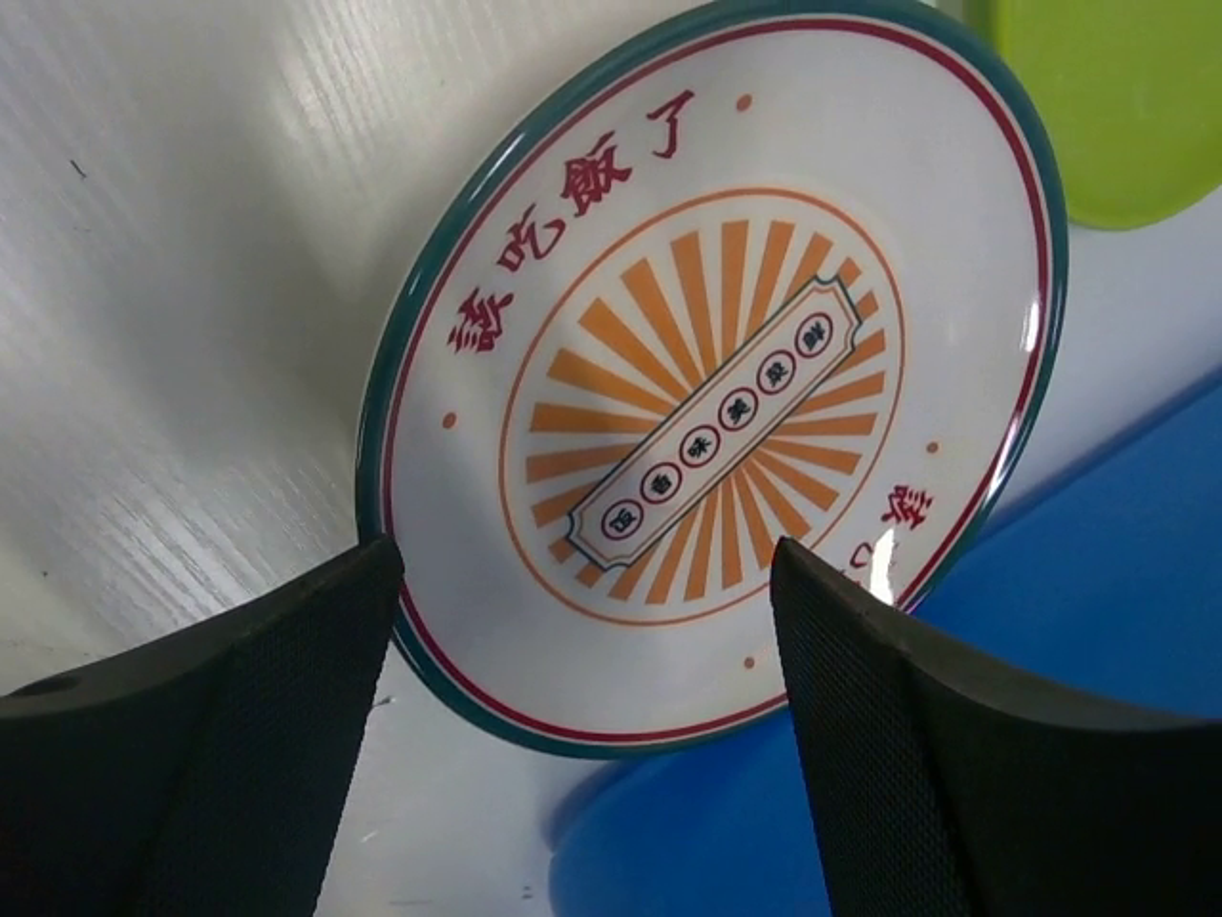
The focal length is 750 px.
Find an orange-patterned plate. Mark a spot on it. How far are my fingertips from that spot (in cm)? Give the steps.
Where the fingertips would meet: at (580, 549), depth ≈ 14.9 cm
Orange-patterned plate: at (736, 304), depth ≈ 18.5 cm
Forward = object depth - fingertip depth = 18.5 - 14.9 = 3.6 cm
Right of the fingertips ≈ 3.7 cm
Down from the fingertips ≈ -5.6 cm
Distance = sqrt(forward^2 + right^2 + down^2) = sqrt(3.6^2 + 3.7^2 + (-5.6)^2) = 7.6 cm
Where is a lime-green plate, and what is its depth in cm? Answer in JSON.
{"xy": [1121, 75], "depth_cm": 20.7}
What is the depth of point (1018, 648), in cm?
23.2
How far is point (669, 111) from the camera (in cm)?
14.5
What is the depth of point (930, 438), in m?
0.234
